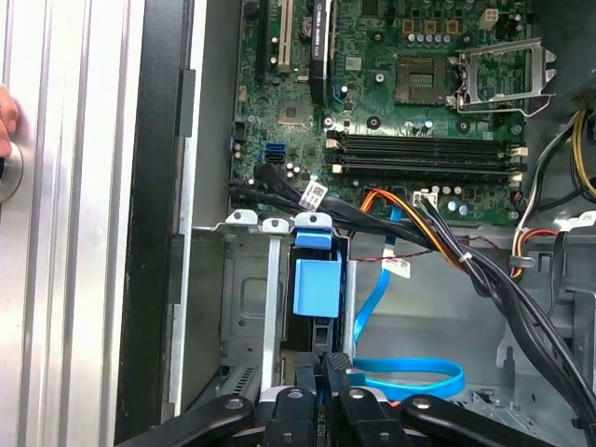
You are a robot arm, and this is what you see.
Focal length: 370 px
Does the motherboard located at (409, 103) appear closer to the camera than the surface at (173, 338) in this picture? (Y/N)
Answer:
N
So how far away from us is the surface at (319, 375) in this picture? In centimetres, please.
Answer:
It's roughly 14.3 cm from the lens.
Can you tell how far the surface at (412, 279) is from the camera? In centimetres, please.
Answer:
Depth: 32.7 cm.
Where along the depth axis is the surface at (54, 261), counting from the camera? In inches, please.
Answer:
I'd say 13.8 in.
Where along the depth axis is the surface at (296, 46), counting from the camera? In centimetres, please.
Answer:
Its depth is about 31.8 cm.
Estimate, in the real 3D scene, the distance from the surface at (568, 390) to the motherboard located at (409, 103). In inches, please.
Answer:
It comes to 9.1 in.
